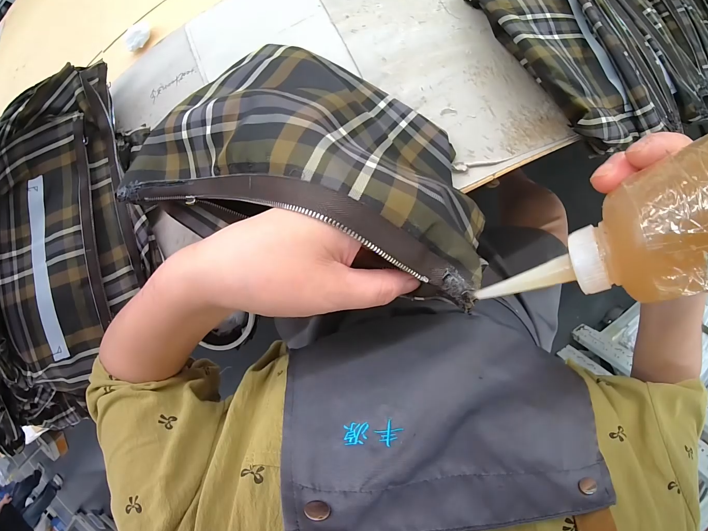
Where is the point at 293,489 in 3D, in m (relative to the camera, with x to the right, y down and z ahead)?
(-0.039, 0.132, 0.154)

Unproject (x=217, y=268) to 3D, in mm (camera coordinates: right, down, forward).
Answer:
(-67, 1, 145)

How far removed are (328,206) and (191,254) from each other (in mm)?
81

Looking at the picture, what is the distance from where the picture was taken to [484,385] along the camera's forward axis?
21.5 cm

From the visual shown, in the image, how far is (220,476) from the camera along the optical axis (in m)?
0.160

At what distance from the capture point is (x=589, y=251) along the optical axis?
0.108m

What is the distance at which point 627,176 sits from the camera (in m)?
0.094

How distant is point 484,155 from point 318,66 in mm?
190

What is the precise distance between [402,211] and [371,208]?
17 millimetres

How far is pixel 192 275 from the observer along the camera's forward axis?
15.0 centimetres

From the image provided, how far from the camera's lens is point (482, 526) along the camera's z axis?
113mm

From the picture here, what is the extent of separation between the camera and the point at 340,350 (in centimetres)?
25.2

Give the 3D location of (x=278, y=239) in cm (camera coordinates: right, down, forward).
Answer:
(-3.5, -1.2, 14.5)

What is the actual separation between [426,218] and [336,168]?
0.175 feet

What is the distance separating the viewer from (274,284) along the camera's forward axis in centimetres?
14.5

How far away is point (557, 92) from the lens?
231 mm

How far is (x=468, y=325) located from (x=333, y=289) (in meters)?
0.141
